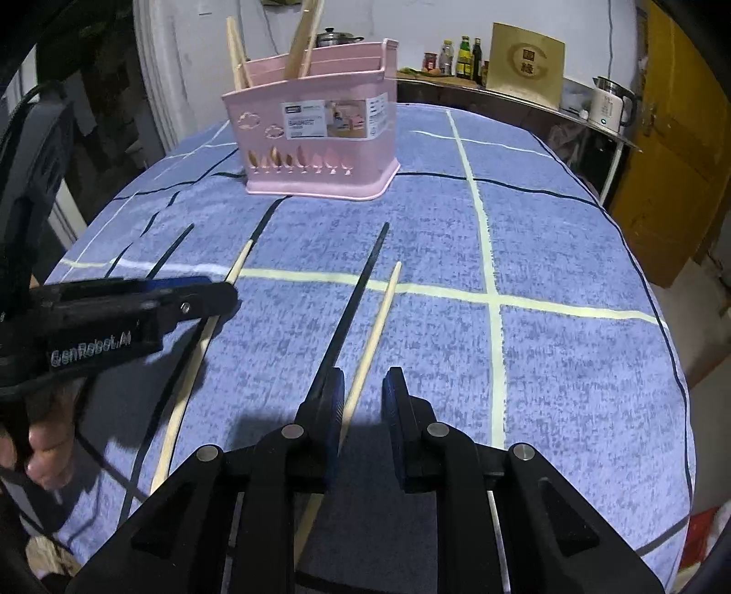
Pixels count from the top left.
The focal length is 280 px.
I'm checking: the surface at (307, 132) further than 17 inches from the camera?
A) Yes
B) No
B)

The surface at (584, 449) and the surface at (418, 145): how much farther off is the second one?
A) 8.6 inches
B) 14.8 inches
A)

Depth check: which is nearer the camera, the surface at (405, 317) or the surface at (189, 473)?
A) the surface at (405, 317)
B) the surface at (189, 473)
B)

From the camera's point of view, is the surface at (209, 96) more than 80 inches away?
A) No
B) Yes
A)

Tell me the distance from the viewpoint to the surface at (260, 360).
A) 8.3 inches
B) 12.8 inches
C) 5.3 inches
C)

